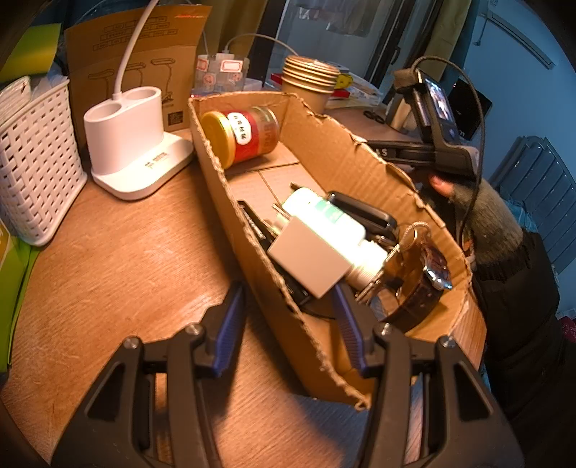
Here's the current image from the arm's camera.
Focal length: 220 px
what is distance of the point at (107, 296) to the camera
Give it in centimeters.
Approx. 10.8 centimeters.
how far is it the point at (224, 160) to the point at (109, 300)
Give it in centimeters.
Approx. 14.4 centimeters.
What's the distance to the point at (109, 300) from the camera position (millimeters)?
Approx. 107 millimeters.
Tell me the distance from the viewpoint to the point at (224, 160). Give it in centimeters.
Approx. 17.7 centimeters.
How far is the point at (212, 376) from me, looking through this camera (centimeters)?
Approx. 6.3 centimeters.
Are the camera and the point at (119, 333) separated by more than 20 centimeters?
No.
